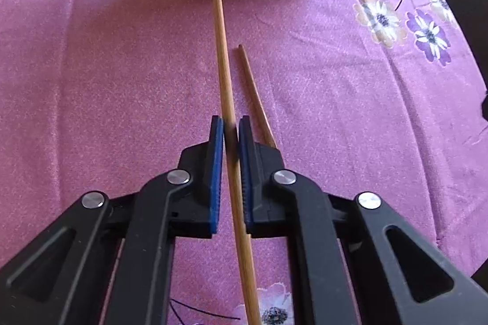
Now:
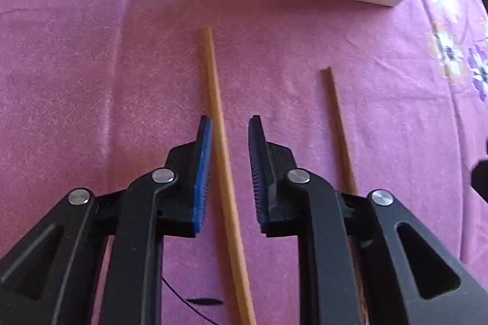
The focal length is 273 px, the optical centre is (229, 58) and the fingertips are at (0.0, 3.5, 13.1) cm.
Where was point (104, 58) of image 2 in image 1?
[52, 62]
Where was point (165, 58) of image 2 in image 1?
[97, 56]
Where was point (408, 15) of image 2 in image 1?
out of view
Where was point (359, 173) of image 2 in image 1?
[280, 138]
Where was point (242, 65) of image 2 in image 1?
[160, 53]
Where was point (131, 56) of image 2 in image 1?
[73, 58]
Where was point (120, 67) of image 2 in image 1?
[64, 67]
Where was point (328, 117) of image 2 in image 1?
[242, 90]
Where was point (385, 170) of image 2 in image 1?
[312, 135]
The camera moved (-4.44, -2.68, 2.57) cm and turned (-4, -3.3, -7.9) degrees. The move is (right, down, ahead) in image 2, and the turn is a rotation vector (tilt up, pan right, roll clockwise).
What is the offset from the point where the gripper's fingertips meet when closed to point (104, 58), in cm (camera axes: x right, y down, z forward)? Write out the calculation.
In image 1: (52, 62)
Lens distortion: too large to triangulate
Depth ≈ 15.4 cm
Right of the camera ≈ -7.6 cm
Down from the camera ≈ 0.0 cm
Offset = (right, down, depth) − fingertips = (-7.6, 0.0, 15.4) − (0.0, 3.5, 13.1) = (-7.6, -3.5, 2.3) cm
Between the fingers? no
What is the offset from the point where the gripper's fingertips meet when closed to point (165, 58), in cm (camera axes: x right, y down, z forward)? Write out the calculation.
In image 1: (97, 56)
Lens distortion: too large to triangulate
Depth ≈ 16.0 cm
Right of the camera = (x − centre x) × depth ÷ focal length = (165 − 229) × 16.0 ÷ 273 = -3.8 cm
Down from the camera = (y − centre y) × depth ÷ focal length = (58 − 58) × 16.0 ÷ 273 = 0.0 cm
Offset = (right, down, depth) − fingertips = (-3.8, 0.0, 16.0) − (0.0, 3.5, 13.1) = (-3.8, -3.5, 2.9) cm
Between the fingers? no
